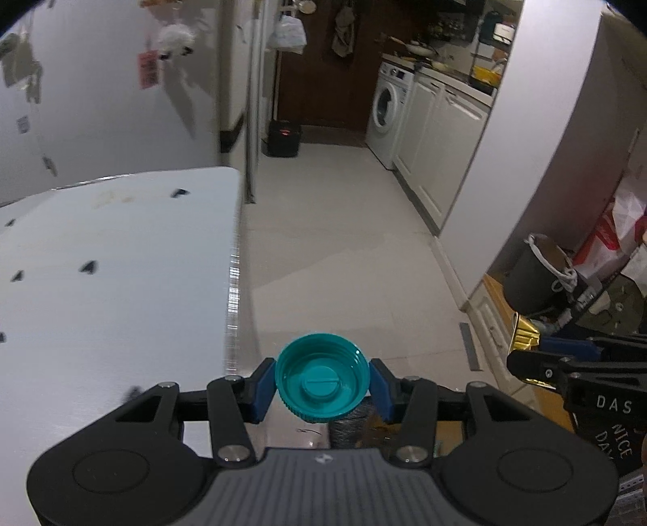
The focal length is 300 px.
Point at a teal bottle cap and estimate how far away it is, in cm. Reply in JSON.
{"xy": [322, 373], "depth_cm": 14.5}
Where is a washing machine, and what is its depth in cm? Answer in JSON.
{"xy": [394, 81], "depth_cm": 181.8}
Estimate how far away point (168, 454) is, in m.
0.055
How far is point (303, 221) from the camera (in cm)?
164.9
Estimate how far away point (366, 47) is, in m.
2.019
